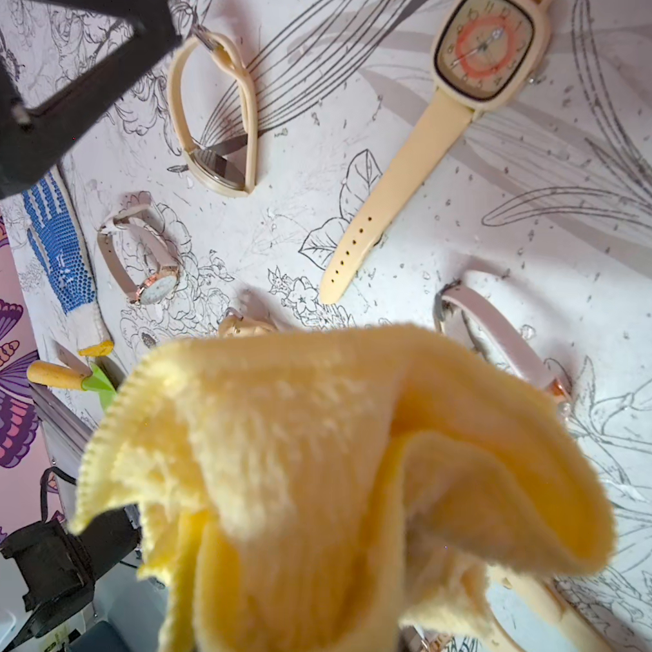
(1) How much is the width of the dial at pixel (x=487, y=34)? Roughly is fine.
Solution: 3 cm
